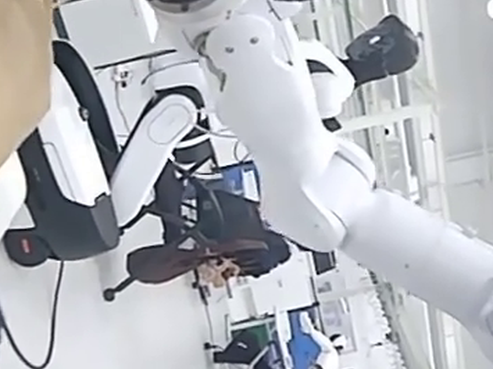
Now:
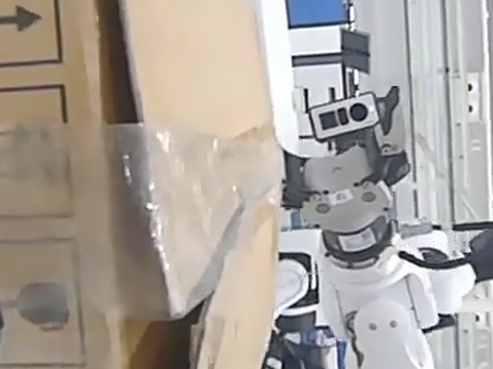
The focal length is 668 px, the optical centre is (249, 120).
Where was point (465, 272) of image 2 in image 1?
[345, 74]
